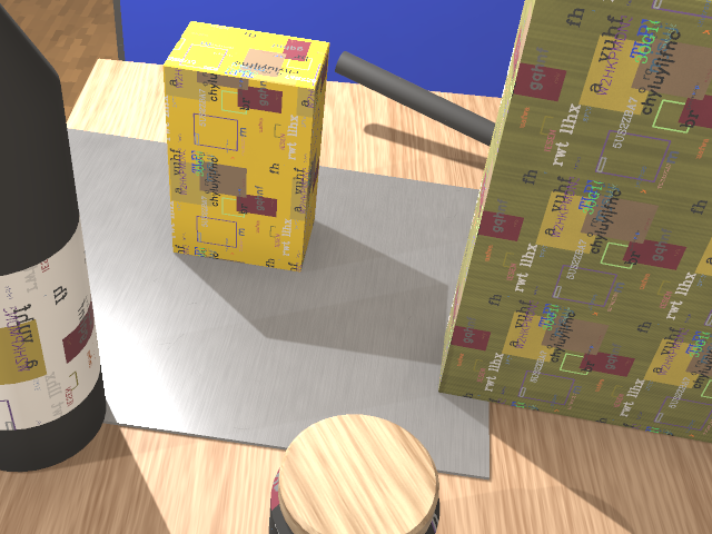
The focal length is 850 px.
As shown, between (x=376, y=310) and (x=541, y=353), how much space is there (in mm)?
144

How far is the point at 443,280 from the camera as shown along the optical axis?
67.8 centimetres

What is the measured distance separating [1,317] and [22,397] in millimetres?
62

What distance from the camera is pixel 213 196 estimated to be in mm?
630

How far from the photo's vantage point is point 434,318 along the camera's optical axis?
2.115 feet

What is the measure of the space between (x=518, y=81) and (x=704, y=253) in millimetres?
152

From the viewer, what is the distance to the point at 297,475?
40.4 cm

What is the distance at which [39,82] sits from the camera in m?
0.38

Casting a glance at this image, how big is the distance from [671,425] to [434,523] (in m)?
0.24

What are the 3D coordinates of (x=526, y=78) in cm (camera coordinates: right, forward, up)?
(8.6, 42.8, 9.5)

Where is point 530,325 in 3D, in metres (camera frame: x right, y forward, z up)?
(0.110, 0.535, -0.037)

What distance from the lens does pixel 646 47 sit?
0.41 m

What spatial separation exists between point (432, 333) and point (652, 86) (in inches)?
10.63

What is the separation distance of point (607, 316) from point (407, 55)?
617 mm

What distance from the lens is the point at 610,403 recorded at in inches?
22.39

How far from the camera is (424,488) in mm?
405

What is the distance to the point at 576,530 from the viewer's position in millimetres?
520

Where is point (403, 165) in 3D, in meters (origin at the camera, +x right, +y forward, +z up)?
(0.045, 0.801, 0.096)
